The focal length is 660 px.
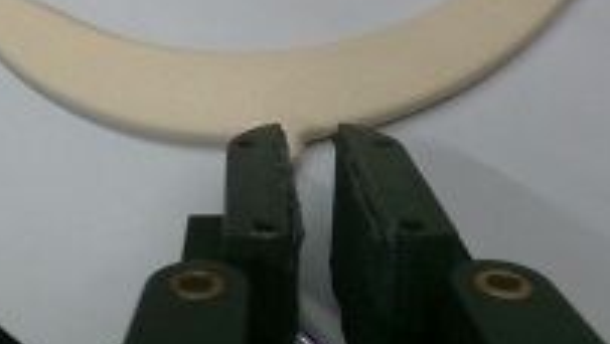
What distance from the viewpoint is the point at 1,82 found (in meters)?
0.129

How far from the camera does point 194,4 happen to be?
13.3 centimetres

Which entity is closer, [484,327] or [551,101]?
[484,327]

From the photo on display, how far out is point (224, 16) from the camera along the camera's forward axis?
0.131 metres

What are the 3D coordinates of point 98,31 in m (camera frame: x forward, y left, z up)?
(0.131, 0.043, 0.029)

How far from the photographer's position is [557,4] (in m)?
0.129

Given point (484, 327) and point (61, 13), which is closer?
point (484, 327)

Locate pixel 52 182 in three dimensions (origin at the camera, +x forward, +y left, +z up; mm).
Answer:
(121, 48, -2)

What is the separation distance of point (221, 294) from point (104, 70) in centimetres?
6.6

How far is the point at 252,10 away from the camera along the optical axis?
13.2 centimetres

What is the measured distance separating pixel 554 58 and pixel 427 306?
7.0 cm

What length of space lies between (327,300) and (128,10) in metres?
0.076

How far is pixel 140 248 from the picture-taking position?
0.098 metres

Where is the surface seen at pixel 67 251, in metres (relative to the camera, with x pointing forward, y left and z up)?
(0.110, 0.040, -0.014)

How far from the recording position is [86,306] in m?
0.095

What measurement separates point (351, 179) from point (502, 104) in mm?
35

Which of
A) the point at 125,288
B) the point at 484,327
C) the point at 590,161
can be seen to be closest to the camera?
the point at 484,327

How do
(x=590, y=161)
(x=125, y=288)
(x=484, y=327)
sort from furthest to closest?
(x=590, y=161) > (x=125, y=288) > (x=484, y=327)

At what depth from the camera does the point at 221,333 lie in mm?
61

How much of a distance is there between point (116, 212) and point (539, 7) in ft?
0.284

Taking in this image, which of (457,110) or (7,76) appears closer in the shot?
(457,110)

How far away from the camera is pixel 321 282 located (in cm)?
9.6
